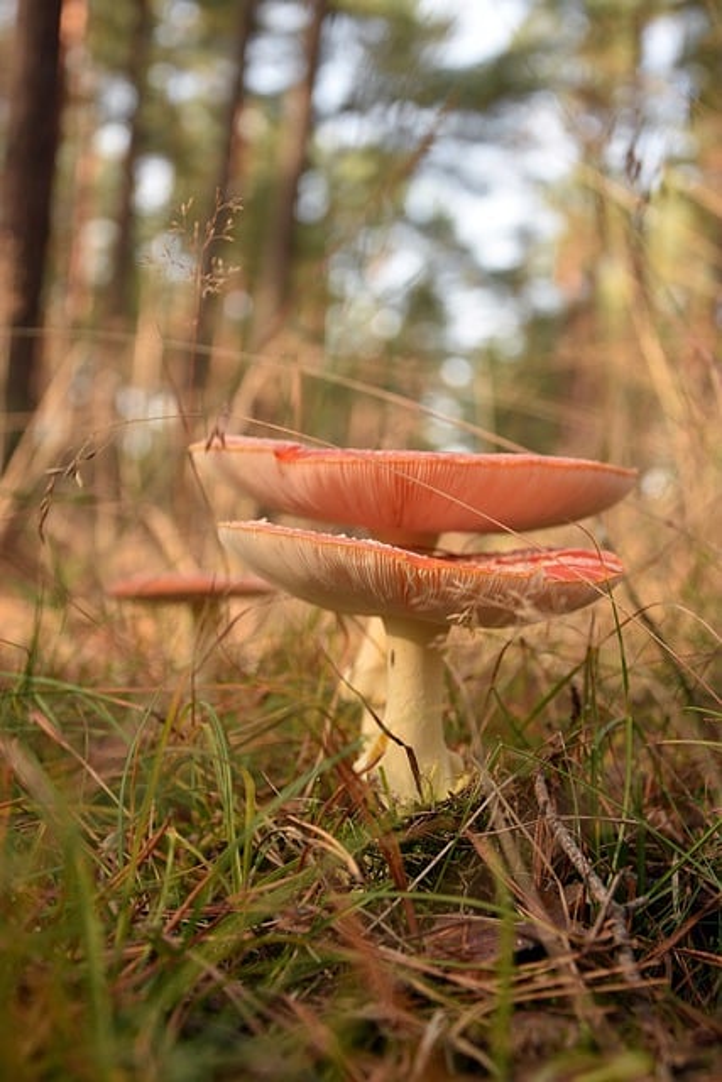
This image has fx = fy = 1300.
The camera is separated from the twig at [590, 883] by 0.385 metres.
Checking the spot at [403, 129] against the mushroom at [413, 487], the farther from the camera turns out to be the spot at [403, 129].
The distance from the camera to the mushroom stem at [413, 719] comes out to 0.497 metres.
